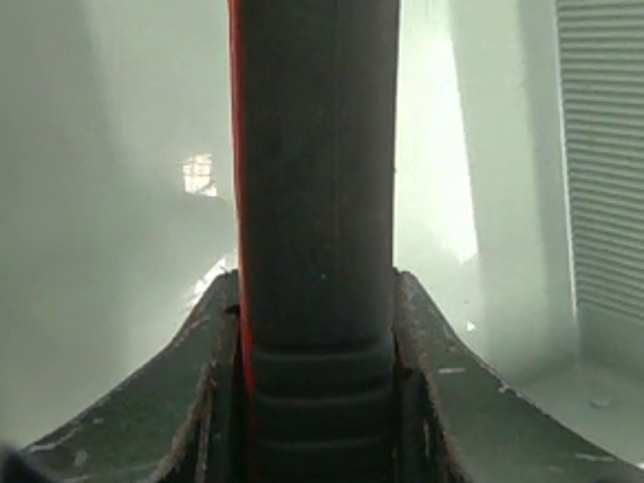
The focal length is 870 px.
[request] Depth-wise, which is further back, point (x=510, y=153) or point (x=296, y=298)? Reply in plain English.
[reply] Between point (x=510, y=153) and point (x=296, y=298), the object deeper in the scene is point (x=510, y=153).
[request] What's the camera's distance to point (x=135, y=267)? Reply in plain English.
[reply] Point (x=135, y=267) lies at roughly 0.163m from the camera.
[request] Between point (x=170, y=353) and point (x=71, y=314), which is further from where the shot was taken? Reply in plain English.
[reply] Between point (x=71, y=314) and point (x=170, y=353), the more distant from the lens is point (x=71, y=314).
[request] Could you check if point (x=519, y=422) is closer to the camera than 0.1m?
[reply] yep
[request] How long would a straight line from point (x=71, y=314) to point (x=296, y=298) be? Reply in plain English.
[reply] From point (x=71, y=314) to point (x=296, y=298) it is 0.079m.
